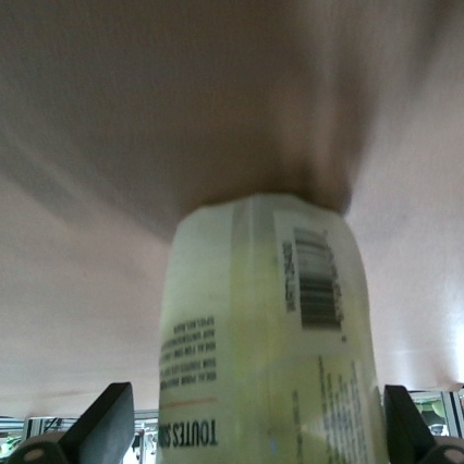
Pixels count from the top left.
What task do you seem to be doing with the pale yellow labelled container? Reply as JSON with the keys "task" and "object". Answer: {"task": "gripping or handling a container", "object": "pale yellow labelled container"}
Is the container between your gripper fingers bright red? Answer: No, it's pale yellow.
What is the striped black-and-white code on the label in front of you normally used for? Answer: Scanning to identify the product
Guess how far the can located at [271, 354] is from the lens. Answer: about 11.5 centimetres
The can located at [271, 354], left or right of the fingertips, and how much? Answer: 0.7 centimetres right
